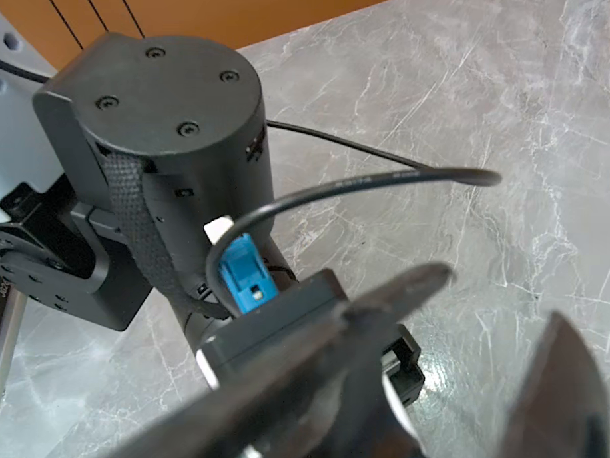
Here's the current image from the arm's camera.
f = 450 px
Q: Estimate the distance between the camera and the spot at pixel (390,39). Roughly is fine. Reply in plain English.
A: Roughly 21 inches.
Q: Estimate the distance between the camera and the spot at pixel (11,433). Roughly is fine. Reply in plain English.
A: Roughly 12 inches.
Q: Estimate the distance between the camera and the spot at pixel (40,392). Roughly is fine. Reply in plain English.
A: Roughly 13 inches.
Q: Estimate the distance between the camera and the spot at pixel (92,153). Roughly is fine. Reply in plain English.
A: Roughly 6 inches.
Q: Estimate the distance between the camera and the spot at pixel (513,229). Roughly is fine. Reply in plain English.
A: Roughly 12 inches.
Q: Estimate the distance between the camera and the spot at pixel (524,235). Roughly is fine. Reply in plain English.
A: Roughly 12 inches.
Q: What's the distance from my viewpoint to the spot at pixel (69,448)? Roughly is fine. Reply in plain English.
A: Somewhere near 12 inches.
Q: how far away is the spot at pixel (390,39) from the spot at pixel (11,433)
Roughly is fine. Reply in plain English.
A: Best guess: 19 inches.
